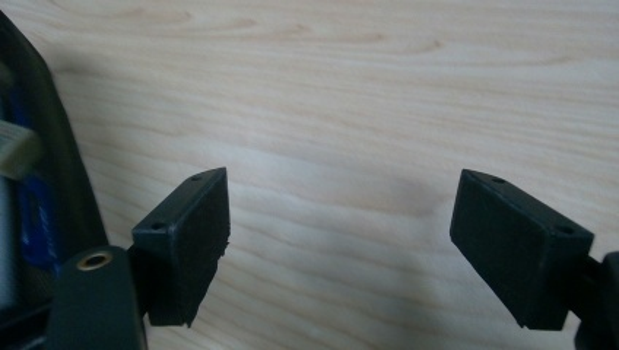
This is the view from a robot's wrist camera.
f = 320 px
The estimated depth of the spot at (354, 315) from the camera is 11.7 centimetres.
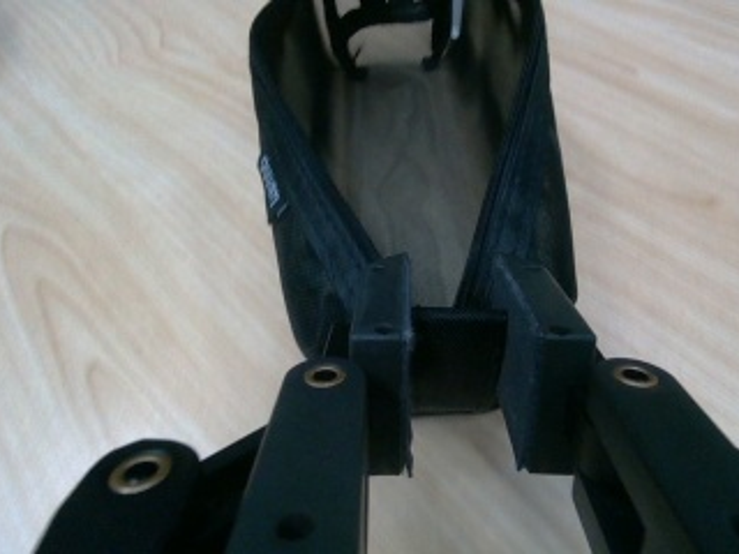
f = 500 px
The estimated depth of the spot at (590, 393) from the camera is 7.1 centimetres.
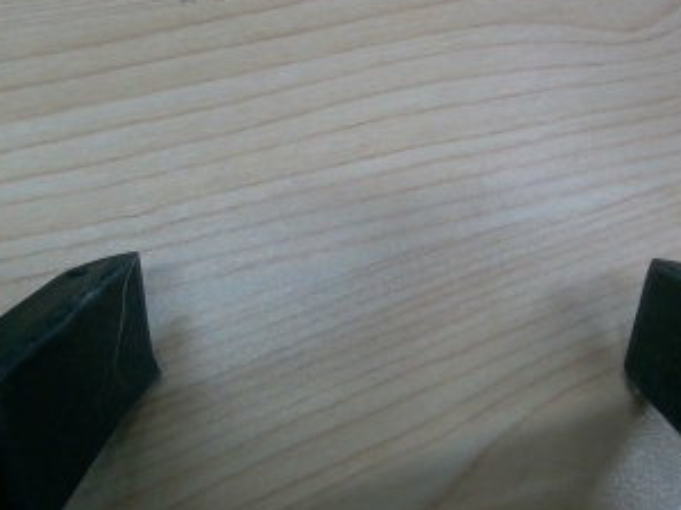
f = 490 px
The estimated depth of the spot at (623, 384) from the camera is 9.9 centimetres.
